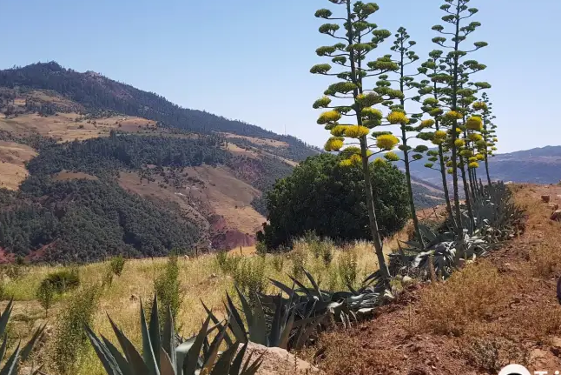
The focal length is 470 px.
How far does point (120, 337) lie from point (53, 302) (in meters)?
9.54

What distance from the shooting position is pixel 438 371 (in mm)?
4714

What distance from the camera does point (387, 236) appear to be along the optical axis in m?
23.7

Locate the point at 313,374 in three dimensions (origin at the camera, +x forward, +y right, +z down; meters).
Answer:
(4.43, 0.32, 1.73)

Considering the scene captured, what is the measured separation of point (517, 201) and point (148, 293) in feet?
52.8

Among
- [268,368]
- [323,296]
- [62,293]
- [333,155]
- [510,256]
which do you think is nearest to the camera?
[268,368]

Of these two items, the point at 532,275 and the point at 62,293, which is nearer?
the point at 532,275

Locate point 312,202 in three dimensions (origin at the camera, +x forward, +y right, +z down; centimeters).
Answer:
(2510, 173, 77)

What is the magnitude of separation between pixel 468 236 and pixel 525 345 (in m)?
7.03

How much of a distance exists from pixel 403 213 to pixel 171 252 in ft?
45.9

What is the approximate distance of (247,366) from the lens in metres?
4.22

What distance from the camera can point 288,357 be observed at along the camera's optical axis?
4.57m

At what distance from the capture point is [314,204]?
81.8ft

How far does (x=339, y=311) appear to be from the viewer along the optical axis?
710 centimetres

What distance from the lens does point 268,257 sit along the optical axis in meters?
17.1

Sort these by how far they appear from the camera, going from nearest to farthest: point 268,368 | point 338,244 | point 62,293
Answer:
point 268,368 → point 62,293 → point 338,244

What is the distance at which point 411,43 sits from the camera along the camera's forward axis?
11.3 metres

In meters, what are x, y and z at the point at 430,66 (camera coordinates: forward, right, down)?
(11.02, 3.65, -2.94)

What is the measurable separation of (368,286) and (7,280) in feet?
42.8

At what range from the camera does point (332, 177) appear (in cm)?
2496

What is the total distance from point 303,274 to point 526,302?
6.38 meters

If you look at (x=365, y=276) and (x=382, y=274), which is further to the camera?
(x=365, y=276)

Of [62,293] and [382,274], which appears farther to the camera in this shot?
[62,293]
